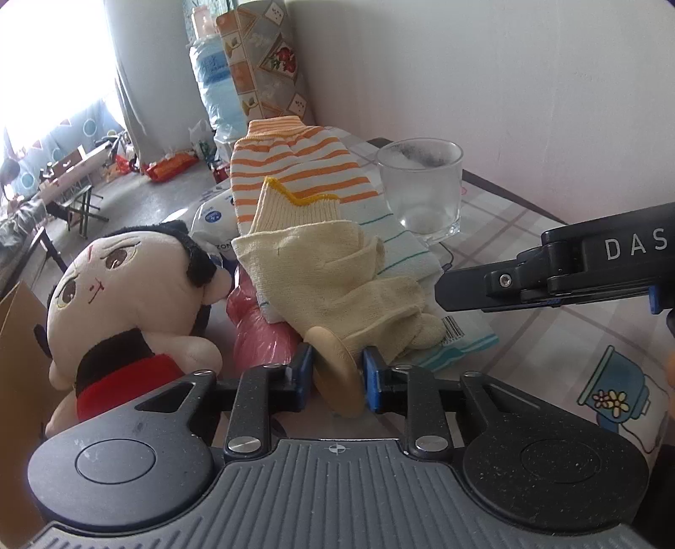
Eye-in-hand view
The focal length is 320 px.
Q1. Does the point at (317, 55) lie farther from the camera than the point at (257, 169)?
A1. Yes

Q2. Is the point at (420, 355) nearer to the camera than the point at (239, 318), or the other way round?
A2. The point at (420, 355)

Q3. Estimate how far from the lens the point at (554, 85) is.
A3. 29.7 centimeters

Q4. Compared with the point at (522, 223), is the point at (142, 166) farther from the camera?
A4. Yes

